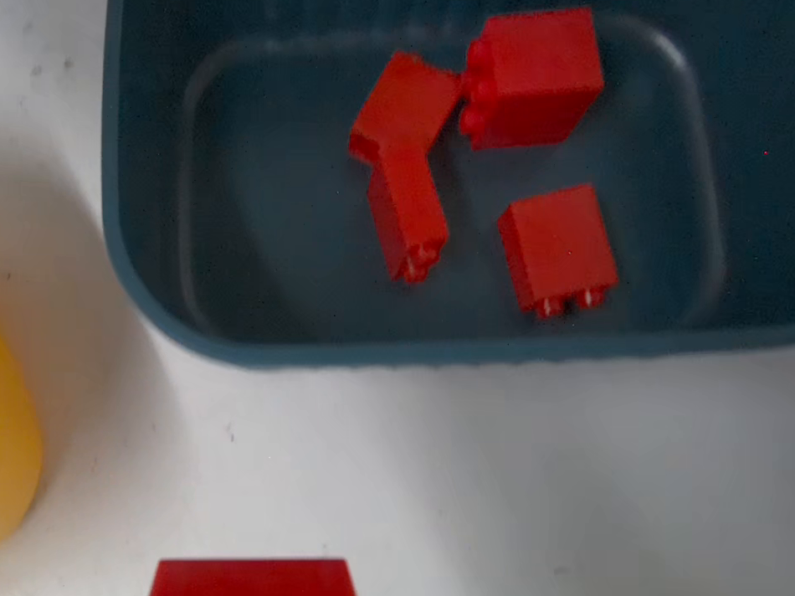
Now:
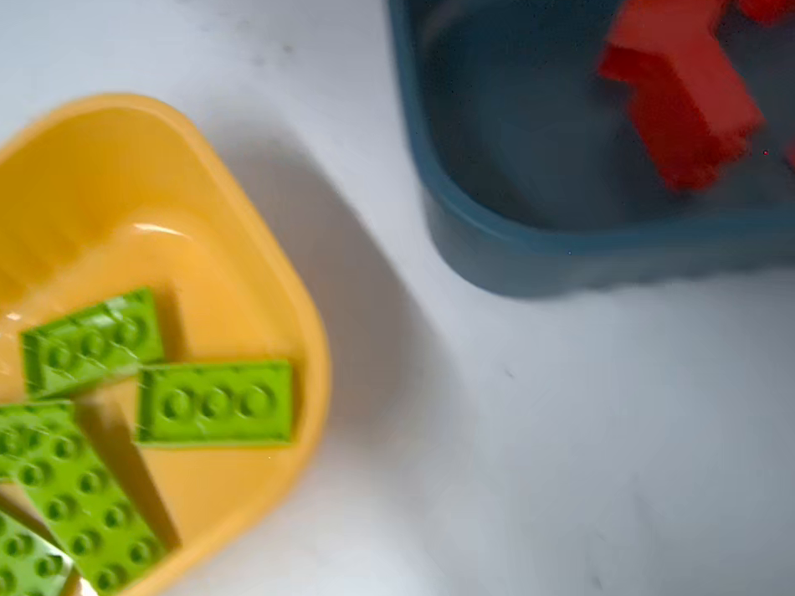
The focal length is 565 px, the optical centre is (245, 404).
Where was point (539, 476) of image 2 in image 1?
[242, 538]
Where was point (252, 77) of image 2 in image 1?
[28, 89]
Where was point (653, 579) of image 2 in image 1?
out of view
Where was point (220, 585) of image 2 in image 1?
out of view
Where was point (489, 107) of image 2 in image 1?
[249, 168]
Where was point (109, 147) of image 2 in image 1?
out of view
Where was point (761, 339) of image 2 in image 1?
[443, 428]
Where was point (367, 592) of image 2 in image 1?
out of view
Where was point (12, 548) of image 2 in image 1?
out of view
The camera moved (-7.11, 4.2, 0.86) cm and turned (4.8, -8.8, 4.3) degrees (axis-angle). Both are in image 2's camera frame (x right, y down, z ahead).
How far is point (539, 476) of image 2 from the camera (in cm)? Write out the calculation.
Same point in image 1: (242, 538)
Lens distortion: small, but non-square pixels can throw off triangulation
Depth by eye ≈ 20.8 cm
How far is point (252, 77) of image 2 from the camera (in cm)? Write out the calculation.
Same point in image 1: (28, 89)
Lens distortion: small, but non-square pixels can throw off triangulation
Depth by eye ≈ 27.4 cm
